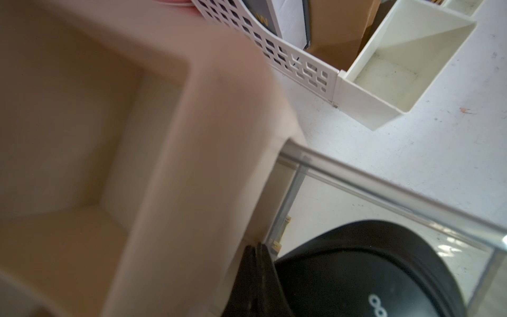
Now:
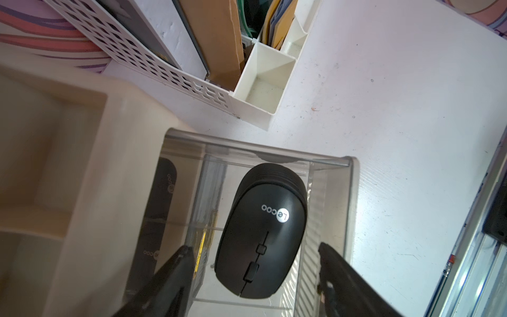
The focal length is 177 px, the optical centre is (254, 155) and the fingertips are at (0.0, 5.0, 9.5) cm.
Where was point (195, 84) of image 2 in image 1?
[293, 58]
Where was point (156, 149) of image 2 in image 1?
[260, 176]
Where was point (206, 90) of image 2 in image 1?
[305, 67]
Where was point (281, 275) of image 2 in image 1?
out of view
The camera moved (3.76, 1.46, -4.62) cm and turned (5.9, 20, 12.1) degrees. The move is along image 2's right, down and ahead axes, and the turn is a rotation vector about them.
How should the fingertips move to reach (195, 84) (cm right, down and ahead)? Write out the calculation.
Same point in image 1: (293, 58)
Lens distortion: small
With the camera's turn undone = (293, 58) rotated by (-5.9, -20, -12.1) degrees = (212, 81)
Parallax in x = 212 − 195 = 17 px
Pixels from centre = 212 − 254 = -42 px
Depth = (focal length × move right − pixels from centre × move ahead) / parallax = (177 × 3.76 − (-42) × (-4.62)) / 17 = (665.52 − 194.04) / 17 = 471.48 / 17 = 27.7 cm
Right of the camera ≈ -9.1 cm
Down from the camera ≈ -10.5 cm
From the fingertips = (right, down, depth) − fingertips = (-9.1, -10.5, 27.7) − (0.0, 5.0, 9.5) = (-9.1, -15.5, 18.2) cm
Would closing now pinch that exact spot? no
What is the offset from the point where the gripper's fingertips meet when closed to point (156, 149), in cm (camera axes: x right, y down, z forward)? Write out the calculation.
Same point in image 1: (260, 176)
Lens distortion: small
With the camera's turn undone = (260, 176) rotated by (-5.9, -20, -12.1) degrees = (203, 201)
Parallax in y = 201 − 149 = 52 px
Pixels from centre = 201 − 155 = 46 px
Depth = (focal length × move down − pixels from centre × move ahead) / parallax = (177 × 1.46 − 46 × (-4.62)) / 52 = (258.42 − (-212.52)) / 52 = 470.94 / 52 = 9.1 cm
Right of the camera = (x − centre x) × depth / focal length = (156 − 254) × 9.1 / 177 = -5.0 cm
Down from the camera = (y − centre y) × depth / focal length = (149 − 155) × 9.1 / 177 = -0.3 cm
From the fingertips = (right, down, depth) − fingertips = (-5.0, -0.3, 9.1) − (0.0, 5.0, 9.5) = (-5.0, -5.3, -0.4) cm
Would closing now pinch that exact spot? no
